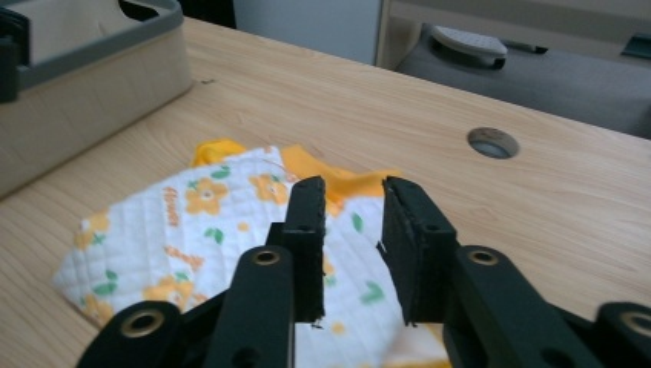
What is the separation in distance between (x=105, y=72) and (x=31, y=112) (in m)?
0.07

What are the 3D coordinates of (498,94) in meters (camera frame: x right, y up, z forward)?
(0.737, 0.385, 1.403)

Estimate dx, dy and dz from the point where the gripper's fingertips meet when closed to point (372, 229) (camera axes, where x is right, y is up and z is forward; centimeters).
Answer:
(2.2, -2.1, 10.5)

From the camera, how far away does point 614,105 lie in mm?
1355

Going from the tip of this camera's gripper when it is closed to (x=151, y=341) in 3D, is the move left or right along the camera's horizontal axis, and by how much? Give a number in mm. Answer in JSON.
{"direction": "left", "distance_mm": 36}

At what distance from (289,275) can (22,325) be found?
0.23 metres

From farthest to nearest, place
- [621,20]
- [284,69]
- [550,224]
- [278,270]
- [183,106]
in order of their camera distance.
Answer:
[621,20]
[284,69]
[183,106]
[550,224]
[278,270]

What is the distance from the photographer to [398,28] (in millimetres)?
1414

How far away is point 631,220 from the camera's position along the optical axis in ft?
0.85

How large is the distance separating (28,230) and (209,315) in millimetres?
270

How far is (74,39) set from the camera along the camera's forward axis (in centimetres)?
42.3

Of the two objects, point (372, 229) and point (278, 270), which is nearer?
point (278, 270)

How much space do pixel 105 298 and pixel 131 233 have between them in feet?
0.12

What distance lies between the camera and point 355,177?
254 mm

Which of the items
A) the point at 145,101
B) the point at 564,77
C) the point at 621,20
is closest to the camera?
the point at 145,101

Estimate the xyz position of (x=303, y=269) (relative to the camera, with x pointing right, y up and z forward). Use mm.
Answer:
(-5, -20, 77)

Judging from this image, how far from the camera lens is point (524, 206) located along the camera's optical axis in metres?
0.27

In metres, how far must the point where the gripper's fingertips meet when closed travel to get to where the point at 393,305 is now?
0.10

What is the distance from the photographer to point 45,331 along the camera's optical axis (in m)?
0.20

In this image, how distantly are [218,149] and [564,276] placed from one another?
0.28 metres

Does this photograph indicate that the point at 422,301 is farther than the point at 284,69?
No

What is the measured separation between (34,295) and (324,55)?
0.39 meters

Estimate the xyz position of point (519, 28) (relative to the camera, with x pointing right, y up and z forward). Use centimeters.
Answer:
(72.2, 57.9, 121.9)

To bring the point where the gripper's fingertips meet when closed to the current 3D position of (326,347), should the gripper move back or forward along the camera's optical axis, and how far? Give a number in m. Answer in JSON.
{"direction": "forward", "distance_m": 0.061}

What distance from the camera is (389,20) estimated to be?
129.3cm

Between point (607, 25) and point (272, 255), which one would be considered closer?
point (272, 255)

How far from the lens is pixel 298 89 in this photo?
0.39 metres
